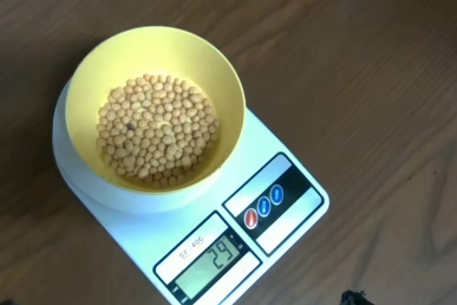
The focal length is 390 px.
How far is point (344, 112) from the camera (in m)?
0.348
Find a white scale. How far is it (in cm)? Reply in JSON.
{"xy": [268, 228], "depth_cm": 30.3}
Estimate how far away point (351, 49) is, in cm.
36.4
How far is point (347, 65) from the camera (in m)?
0.360
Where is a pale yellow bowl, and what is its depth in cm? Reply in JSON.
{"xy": [155, 112], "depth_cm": 29.1}
